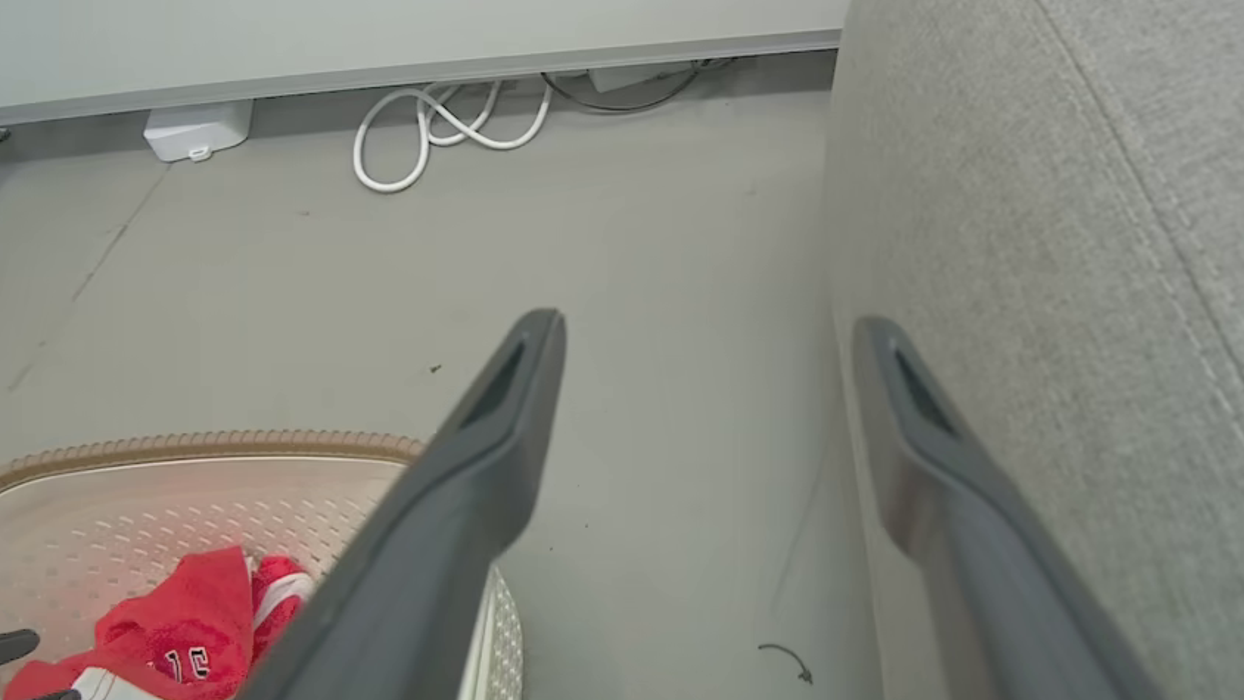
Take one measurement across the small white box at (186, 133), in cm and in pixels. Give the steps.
Real size: about 10.0 cm
Edge pixels: (145, 138), (249, 128)
Apparent size = sqrt((249 - 145)^2 + (138 - 128)^2) = 104 px
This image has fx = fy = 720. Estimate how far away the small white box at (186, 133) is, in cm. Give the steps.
Distance from the camera = focal length * real size / apparent size = 720 * 10.0 / 104 = 69.2 cm
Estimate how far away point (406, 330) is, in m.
0.575
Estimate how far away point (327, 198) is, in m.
0.683
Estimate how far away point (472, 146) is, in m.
0.721
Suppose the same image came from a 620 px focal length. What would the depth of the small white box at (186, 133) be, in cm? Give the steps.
Distance from the camera = focal length * real size / apparent size = 620 * 10.0 / 104 = 59.6 cm
